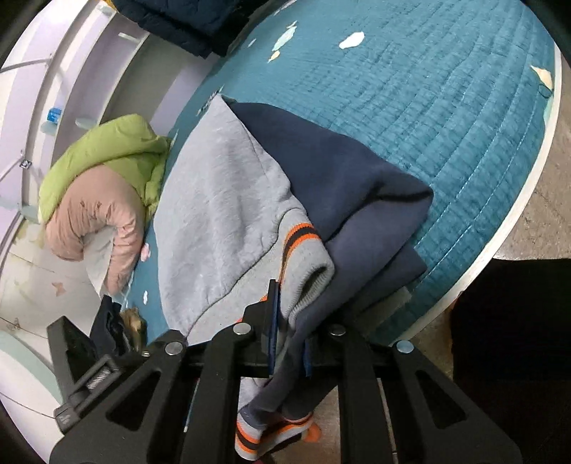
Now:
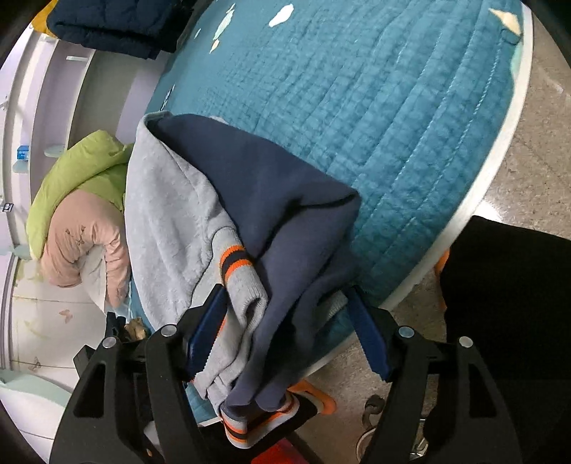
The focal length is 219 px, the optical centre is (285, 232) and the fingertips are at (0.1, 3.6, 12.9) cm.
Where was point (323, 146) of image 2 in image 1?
[399, 156]
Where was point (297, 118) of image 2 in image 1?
[373, 130]
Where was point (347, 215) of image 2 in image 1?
[420, 211]
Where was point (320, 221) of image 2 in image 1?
[394, 212]
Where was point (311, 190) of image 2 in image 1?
[393, 179]
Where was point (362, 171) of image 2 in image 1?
[433, 181]
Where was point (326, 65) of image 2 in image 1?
[400, 91]
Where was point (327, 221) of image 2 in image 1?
[401, 213]
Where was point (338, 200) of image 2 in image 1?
[414, 194]
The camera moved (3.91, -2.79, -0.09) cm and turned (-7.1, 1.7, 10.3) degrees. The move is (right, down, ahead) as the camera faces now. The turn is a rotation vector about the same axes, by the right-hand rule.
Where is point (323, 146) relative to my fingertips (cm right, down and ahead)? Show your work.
In image 1: (399, 156)
Lens distortion: too large to triangulate
Estimated depth ≈ 12.5 cm
Right of the camera ≈ 2.3 cm
Down from the camera ≈ -5.3 cm
From the fingertips = (right, down, depth) - fingertips = (2.3, -5.3, 12.5) - (0.1, 3.6, 12.9) = (2.2, -8.9, -0.4) cm
Between the fingers? no
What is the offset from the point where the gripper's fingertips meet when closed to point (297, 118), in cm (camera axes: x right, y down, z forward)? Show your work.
In image 1: (373, 130)
Lens distortion: too large to triangulate
Estimated depth ≈ 13.9 cm
Right of the camera ≈ 0.8 cm
Down from the camera ≈ -8.0 cm
From the fingertips = (right, down, depth) - fingertips = (0.8, -8.0, 13.9) - (0.1, 3.6, 12.9) = (0.7, -11.6, 1.0) cm
Between the fingers? no
